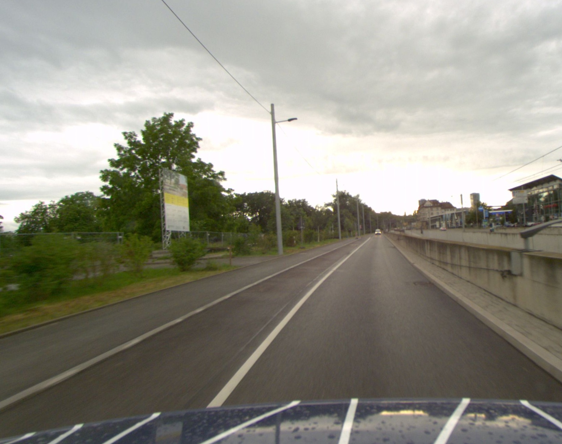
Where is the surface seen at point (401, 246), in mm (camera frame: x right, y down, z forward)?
(10397, 2062, 26565)

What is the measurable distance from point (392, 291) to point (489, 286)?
107 inches

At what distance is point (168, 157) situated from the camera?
41.8 m

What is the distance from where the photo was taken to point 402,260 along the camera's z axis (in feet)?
52.7

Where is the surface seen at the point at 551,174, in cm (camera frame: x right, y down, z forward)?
(6379, -1146, 6615)

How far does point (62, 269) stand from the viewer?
1025 cm

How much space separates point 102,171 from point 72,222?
4793 cm

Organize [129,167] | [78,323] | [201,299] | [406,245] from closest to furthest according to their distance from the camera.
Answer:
[78,323]
[201,299]
[406,245]
[129,167]

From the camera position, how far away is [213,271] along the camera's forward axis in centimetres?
1486

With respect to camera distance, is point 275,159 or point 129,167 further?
point 129,167

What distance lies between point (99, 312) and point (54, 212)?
92.6 m

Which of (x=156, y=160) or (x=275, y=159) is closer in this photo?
(x=275, y=159)

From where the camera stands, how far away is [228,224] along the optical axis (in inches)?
1653

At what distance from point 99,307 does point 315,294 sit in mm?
5096

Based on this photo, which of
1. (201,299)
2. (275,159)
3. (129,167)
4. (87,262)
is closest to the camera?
(201,299)

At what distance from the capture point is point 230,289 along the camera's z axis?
1017 cm

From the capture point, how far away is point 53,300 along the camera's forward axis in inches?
401

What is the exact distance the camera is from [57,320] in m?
7.96

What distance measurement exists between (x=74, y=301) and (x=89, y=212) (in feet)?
266

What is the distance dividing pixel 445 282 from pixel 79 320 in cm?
846

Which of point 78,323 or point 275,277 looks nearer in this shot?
point 78,323

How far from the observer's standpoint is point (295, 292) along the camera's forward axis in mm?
9213

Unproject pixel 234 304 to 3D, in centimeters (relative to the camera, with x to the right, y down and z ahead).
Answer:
(-98, 197, 822)
